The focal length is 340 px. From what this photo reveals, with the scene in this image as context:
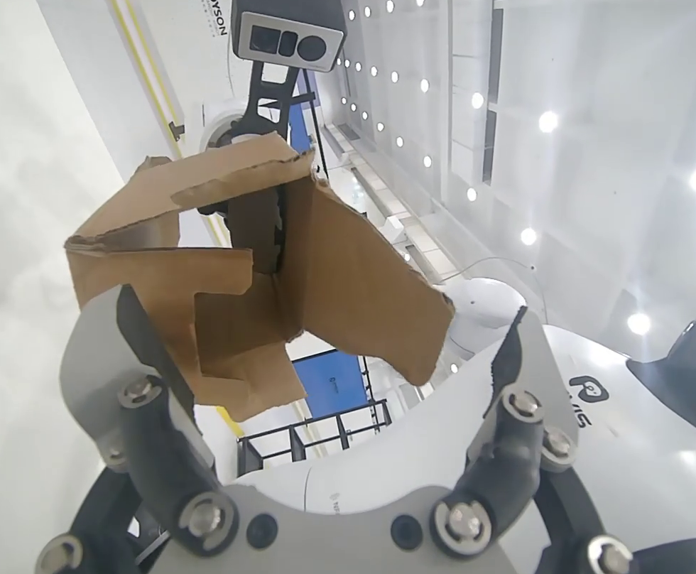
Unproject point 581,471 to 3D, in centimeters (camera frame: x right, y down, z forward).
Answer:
(20.8, 16.4, 29.4)

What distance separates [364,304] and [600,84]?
14.876 feet

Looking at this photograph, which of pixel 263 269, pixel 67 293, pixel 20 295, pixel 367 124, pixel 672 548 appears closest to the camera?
pixel 263 269

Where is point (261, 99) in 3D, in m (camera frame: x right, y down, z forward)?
(-0.068, -0.149, 0.266)

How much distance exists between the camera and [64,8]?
60.09 inches

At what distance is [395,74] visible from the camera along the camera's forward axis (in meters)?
6.236

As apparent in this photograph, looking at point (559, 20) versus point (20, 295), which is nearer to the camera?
point (20, 295)

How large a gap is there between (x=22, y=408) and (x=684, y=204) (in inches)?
174.85

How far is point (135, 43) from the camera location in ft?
7.411

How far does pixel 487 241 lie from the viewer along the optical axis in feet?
18.121

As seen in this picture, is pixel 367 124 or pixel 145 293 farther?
pixel 367 124

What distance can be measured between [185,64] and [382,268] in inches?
119.77

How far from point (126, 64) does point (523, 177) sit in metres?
4.475

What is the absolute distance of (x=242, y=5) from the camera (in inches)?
7.11

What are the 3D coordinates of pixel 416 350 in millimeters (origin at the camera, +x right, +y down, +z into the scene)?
(22, 21, 112)

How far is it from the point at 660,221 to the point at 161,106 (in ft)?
15.148

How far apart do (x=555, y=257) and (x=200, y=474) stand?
5.187 meters

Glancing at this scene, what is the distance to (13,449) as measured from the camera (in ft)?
0.838

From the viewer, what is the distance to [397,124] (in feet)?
22.131

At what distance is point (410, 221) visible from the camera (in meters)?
6.721

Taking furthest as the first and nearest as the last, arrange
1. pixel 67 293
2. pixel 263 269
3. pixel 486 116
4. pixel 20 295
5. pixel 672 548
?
pixel 486 116 → pixel 67 293 → pixel 20 295 → pixel 672 548 → pixel 263 269

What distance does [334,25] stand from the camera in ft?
0.654

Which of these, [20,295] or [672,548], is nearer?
[672,548]
